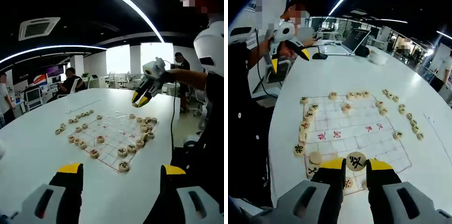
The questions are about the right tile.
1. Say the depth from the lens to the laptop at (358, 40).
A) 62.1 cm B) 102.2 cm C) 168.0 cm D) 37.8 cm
A
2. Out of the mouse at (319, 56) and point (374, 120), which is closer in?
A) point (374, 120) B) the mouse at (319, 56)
A
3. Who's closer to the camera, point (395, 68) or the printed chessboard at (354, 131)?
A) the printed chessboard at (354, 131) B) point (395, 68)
A
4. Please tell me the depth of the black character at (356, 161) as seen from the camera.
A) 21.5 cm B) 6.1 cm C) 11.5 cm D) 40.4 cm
C
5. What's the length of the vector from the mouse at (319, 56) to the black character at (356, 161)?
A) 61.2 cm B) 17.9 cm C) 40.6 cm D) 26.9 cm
A
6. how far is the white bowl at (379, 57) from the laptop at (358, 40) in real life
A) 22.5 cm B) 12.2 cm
A
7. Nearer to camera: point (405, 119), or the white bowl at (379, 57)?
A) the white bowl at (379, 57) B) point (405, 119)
B
